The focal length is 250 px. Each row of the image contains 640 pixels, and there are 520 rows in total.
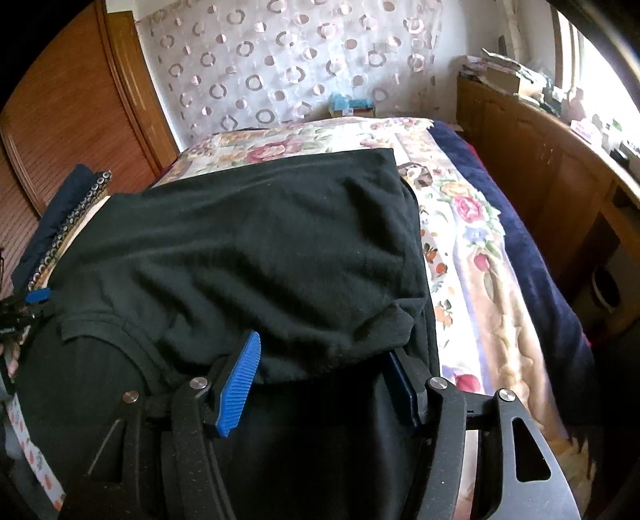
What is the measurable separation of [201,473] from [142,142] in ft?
4.654

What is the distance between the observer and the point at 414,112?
1.593 m

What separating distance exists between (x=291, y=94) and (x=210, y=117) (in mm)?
716

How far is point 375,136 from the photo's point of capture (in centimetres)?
99.5

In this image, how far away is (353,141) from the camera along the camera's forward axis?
985mm

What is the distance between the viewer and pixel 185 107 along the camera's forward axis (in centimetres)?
156.4

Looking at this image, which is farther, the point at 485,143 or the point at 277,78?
the point at 277,78

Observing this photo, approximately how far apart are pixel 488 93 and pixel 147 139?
201.1 cm

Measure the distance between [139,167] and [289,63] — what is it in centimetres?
130.2

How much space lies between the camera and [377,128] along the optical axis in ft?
3.451

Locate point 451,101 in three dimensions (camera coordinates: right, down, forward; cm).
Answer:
(107.6, -139.7, 145.6)

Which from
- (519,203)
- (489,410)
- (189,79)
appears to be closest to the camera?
(489,410)

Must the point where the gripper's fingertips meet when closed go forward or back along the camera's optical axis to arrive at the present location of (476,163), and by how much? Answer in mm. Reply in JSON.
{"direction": "forward", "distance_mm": 666}

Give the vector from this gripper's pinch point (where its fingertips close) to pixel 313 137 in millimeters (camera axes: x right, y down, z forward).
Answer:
(-19, -680, 927)

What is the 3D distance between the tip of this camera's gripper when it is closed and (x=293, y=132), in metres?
1.253

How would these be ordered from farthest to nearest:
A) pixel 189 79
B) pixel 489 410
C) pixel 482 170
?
pixel 189 79 → pixel 482 170 → pixel 489 410

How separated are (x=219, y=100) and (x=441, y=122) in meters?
1.654

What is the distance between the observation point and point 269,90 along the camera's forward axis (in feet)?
5.029

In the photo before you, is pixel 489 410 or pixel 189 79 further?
pixel 189 79

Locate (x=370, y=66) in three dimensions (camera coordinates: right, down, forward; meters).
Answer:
(0.388, -1.538, 1.352)

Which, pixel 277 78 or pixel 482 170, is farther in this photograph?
pixel 277 78

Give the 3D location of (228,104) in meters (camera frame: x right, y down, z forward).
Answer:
(-0.725, -1.376, 1.604)

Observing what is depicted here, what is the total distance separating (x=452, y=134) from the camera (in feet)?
3.161

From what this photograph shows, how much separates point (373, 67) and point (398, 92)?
10.91 inches

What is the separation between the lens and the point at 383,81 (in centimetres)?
143.0

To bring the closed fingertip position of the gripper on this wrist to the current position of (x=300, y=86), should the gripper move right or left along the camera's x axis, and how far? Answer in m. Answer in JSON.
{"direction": "left", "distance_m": 0.134}

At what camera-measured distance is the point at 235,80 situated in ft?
4.720
